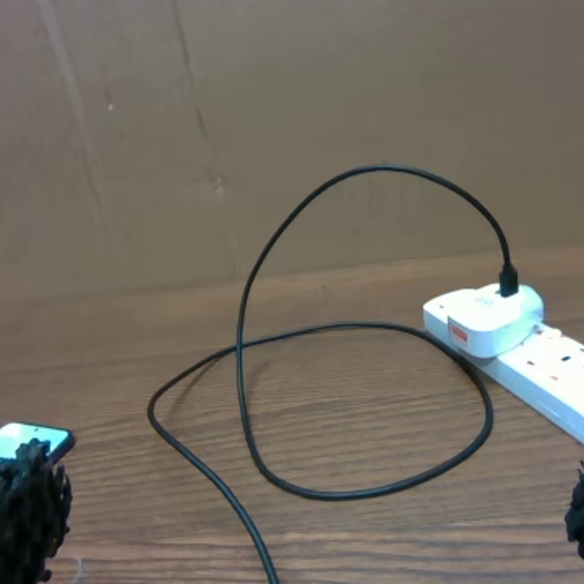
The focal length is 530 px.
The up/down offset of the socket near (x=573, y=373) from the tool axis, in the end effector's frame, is 5.0 inches down.
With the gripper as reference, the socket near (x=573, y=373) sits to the right.
